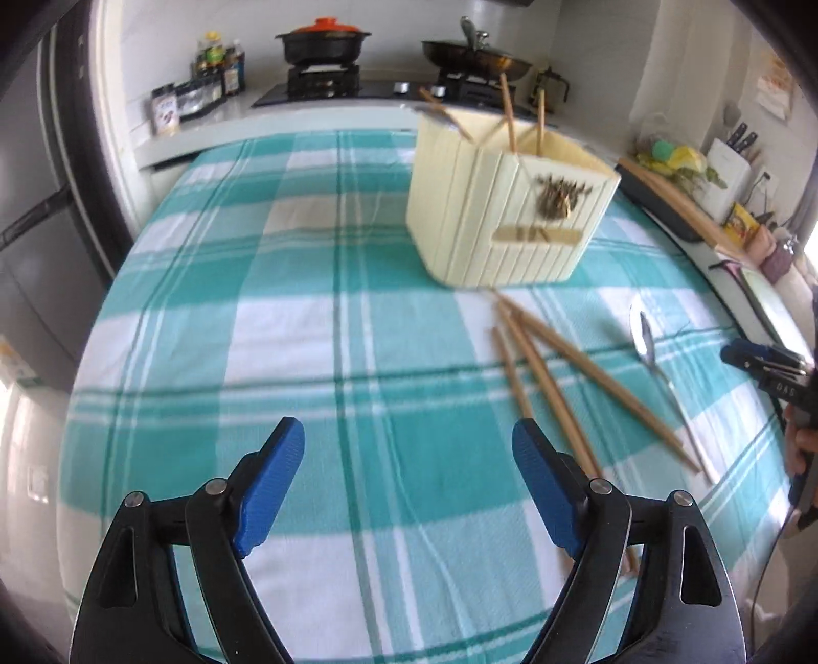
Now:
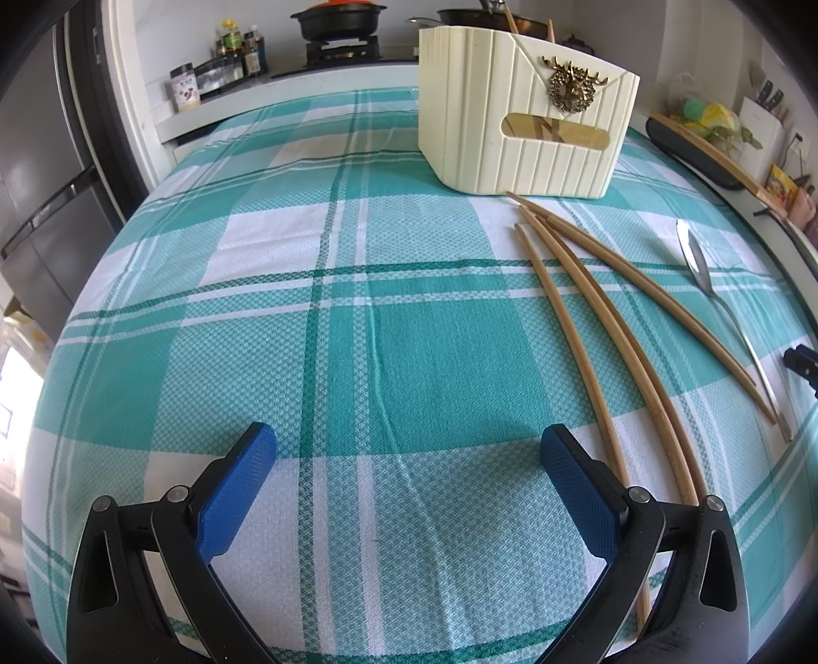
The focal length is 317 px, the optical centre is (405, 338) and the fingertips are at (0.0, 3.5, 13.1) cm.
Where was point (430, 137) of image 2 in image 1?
[422, 228]
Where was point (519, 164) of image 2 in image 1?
[501, 264]
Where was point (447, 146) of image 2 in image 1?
[440, 247]
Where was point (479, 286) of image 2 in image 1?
[466, 391]
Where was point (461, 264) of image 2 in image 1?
[452, 371]
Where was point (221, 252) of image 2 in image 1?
[239, 344]
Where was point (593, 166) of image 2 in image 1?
[564, 257]
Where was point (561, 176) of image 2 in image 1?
[535, 269]
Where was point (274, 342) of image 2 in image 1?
[312, 443]
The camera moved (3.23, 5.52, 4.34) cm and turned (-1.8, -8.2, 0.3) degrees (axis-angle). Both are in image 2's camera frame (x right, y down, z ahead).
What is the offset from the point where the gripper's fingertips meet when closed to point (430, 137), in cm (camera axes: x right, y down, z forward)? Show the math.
Same point in image 1: (422, 228)
Lens distortion: too large to triangulate
Depth ≈ 22.2 cm
Right of the camera ≈ 2.0 cm
Down from the camera ≈ -16.5 cm
Offset = (right, down, depth) - fingertips = (2.0, -16.5, 22.2) - (0.0, 3.5, 13.1) = (2.0, -20.0, 9.1) cm
Would the fingertips close on that exact spot? no
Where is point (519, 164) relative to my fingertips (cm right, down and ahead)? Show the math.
Same point in image 1: (501, 264)
Lens distortion: too large to triangulate
Depth ≈ 19.2 cm
Right of the camera ≈ 8.1 cm
Down from the camera ≈ -12.5 cm
Offset = (right, down, depth) - fingertips = (8.1, -12.5, 19.2) - (0.0, 3.5, 13.1) = (8.1, -16.0, 6.1) cm
Would the fingertips close on that exact spot? no
